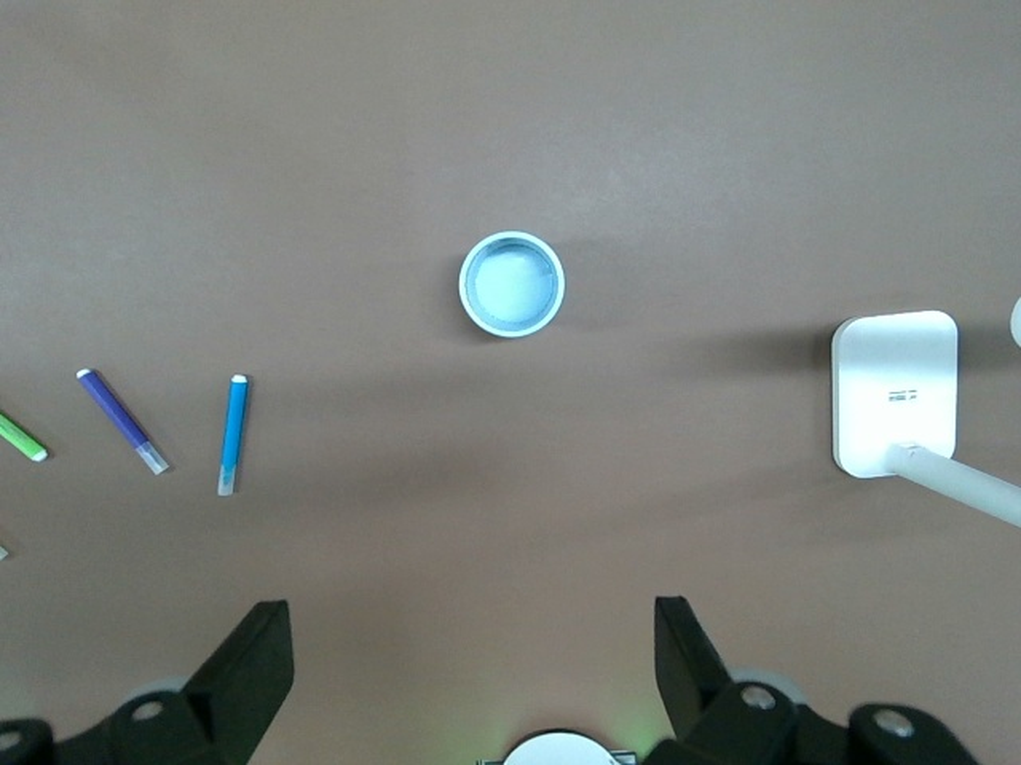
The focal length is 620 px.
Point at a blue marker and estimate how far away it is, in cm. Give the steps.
Location: (90, 381)
Edges: (82, 370), (163, 471)
Span in the image = √((163 − 82)² + (471 − 370)²) = 129 px
Physical span ≈ 13.2 cm
Depth = focal length × physical span ÷ span in the image = 620 × 13.2 ÷ 129 = 63.4 cm
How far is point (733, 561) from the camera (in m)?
0.677
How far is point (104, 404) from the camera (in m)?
0.640
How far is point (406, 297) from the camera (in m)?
0.629
